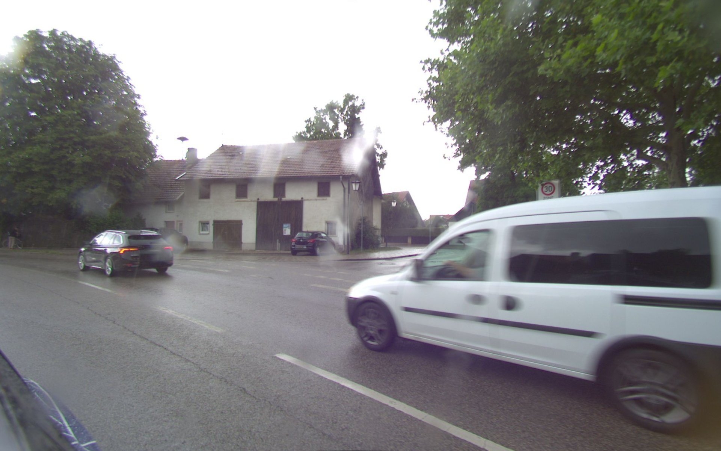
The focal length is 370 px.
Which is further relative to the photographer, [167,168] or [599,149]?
[167,168]

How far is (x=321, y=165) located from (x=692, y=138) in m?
21.3

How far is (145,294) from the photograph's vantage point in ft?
29.5

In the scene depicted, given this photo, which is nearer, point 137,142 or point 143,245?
point 143,245

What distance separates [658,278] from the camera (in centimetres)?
270

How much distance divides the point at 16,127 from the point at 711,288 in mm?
33146

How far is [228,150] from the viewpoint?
33614 millimetres

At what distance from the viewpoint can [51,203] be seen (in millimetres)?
23220

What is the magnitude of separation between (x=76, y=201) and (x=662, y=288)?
29.1 metres

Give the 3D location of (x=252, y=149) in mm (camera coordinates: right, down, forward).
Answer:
(-9036, -6401, 33162)

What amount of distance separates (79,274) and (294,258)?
372 inches

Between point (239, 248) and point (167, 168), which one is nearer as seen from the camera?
point (239, 248)

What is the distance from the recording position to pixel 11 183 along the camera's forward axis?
75.0 ft

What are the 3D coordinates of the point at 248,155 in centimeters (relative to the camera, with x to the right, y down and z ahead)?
(-911, -569, 3191)

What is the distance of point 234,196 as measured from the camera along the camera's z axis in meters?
28.2

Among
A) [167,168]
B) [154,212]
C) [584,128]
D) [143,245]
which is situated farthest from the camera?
[167,168]

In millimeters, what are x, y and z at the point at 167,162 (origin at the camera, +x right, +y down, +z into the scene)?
(-17750, -5664, 35503)

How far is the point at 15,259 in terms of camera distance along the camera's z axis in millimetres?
20052

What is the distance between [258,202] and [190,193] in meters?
5.81

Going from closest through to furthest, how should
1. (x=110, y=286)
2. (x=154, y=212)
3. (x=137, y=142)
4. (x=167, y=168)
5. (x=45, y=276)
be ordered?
(x=110, y=286), (x=45, y=276), (x=137, y=142), (x=154, y=212), (x=167, y=168)

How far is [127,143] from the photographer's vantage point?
2638cm

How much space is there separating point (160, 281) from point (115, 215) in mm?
17882

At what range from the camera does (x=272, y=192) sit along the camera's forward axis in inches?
1085
